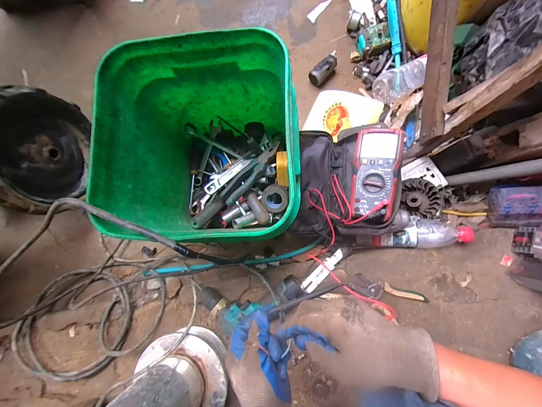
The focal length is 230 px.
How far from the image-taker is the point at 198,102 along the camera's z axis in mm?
506

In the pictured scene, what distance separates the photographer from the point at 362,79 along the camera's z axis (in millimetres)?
650

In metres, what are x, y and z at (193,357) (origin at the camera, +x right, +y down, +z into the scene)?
(-0.163, 0.323, 0.481)

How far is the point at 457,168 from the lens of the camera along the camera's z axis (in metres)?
0.524

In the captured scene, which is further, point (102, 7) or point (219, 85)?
point (102, 7)

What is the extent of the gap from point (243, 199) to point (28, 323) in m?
0.713

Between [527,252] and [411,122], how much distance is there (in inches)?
14.58

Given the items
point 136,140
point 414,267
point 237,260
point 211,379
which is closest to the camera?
point 237,260

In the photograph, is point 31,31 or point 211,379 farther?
point 31,31

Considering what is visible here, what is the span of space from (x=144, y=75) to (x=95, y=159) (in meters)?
0.178

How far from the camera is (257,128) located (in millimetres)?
608

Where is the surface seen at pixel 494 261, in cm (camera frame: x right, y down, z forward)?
(48.9, 12.7, 50.4)

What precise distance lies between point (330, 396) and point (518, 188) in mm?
596

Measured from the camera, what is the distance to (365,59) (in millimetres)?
642

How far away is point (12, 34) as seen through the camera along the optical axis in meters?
0.750

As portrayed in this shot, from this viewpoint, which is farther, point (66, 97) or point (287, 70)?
point (66, 97)

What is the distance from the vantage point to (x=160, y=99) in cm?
46.5

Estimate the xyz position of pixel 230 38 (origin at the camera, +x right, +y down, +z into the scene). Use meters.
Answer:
(-0.060, -0.247, 0.344)

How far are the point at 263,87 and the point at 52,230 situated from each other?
768mm

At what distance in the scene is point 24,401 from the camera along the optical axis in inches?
24.87

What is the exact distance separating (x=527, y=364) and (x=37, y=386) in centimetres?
114.5

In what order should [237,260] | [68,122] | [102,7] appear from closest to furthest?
[237,260]
[68,122]
[102,7]

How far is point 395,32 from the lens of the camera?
594 mm
